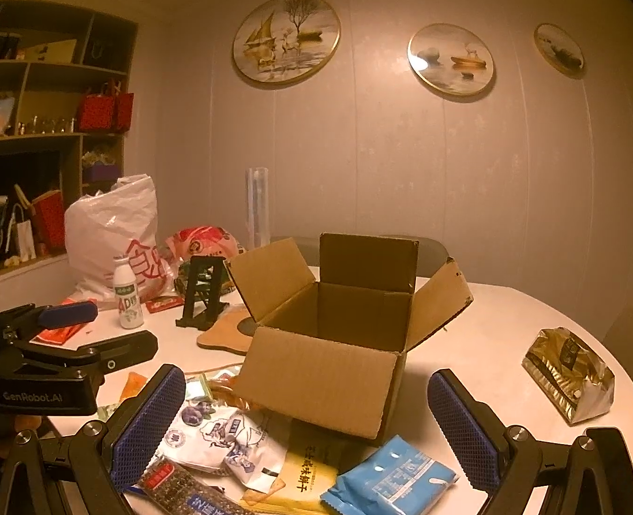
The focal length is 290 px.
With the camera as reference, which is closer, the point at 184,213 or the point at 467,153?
the point at 467,153

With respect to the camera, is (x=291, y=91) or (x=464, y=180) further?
(x=291, y=91)

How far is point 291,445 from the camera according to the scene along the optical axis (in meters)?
0.222

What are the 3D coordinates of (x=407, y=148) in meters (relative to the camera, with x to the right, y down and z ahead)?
(0.392, -0.473, 1.140)

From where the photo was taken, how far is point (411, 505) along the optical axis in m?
0.134

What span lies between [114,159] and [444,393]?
1.800m

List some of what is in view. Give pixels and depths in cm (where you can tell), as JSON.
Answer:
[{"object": "yellow packet", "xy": [305, 478], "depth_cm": 18.5}, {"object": "dark sesame bar", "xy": [210, 511], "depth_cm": 14.1}, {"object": "blue packet", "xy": [389, 488], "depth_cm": 15.1}, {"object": "gold foil bag", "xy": [572, 380]}]

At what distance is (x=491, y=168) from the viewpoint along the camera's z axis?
1.034 meters

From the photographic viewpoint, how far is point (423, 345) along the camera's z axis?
17.21 inches

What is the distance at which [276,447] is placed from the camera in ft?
0.693

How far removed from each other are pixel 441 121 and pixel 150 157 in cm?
161.8

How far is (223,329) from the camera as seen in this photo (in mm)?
472

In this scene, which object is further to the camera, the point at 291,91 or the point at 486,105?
the point at 291,91

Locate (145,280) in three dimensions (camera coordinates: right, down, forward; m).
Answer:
(-0.399, 0.047, 0.590)

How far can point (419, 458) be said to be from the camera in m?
0.177

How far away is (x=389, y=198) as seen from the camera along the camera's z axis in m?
1.211

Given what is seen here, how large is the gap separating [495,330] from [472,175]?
831 mm

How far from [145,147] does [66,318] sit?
67.18 inches
